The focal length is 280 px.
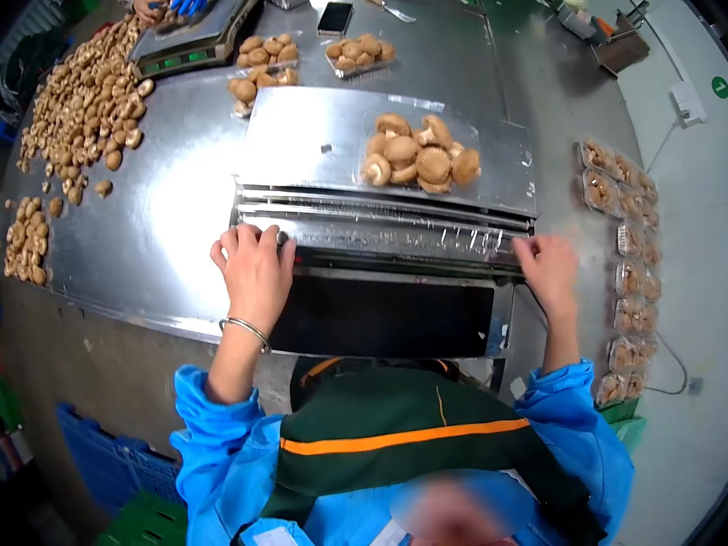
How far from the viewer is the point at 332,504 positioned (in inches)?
5.77

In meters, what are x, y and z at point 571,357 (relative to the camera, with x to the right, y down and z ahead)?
(0.285, 0.120, 0.296)

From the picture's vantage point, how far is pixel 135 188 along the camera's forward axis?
52.0cm

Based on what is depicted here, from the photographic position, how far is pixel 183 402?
0.764 feet

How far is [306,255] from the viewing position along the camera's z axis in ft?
1.34

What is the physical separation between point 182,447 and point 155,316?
0.40m

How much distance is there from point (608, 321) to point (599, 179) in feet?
1.54

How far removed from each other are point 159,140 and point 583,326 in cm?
132.1

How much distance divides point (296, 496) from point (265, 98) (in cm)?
50.9

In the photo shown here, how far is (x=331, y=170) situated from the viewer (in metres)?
0.38

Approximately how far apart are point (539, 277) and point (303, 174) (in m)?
0.36

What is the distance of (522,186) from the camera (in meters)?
1.10

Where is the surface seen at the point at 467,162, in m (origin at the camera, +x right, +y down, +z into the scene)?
(0.134, -0.143, 0.326)

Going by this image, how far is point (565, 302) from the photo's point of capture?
297mm

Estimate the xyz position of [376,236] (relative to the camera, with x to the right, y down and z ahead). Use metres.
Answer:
(0.017, -0.050, 0.387)

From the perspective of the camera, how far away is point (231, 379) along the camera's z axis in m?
0.26

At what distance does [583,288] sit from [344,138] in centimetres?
79.4

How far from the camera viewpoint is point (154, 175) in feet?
1.71
